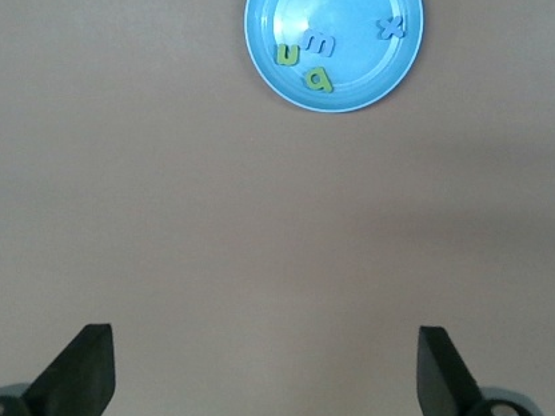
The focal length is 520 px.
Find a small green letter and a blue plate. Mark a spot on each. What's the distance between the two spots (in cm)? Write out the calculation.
Small green letter: pixel (315, 78), depth ≈ 60.1 cm
Blue plate: pixel (334, 22), depth ≈ 59.4 cm
Difference across the image ≈ 6.7 cm
Depth difference = 60.1 - 59.4 = 0.7 cm
Distance = √(difference across the image² + depth difference²) = √(6.7² + 0.7²) = 6.7 cm
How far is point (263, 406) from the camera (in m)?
0.690
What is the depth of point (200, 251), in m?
0.659
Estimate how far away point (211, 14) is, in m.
0.608
